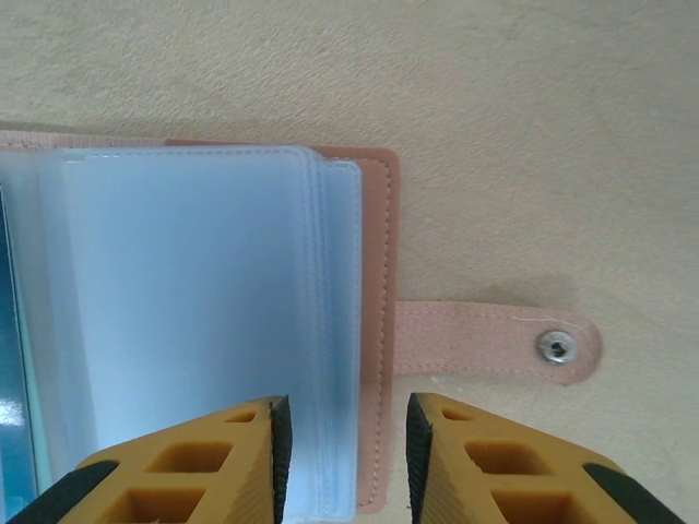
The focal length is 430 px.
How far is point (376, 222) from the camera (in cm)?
11.7
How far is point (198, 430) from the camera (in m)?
0.074
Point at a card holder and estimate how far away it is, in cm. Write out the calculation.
Pixel: (190, 275)
Edge pixels: (28, 334), (359, 334)
Size in the image = 359 − 28 = 331 px
Actual size ≈ 8.0 cm
Distance = focal length × actual size / size in the image = 430 × 8.0 / 331 = 10.4 cm
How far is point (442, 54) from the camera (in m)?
0.115
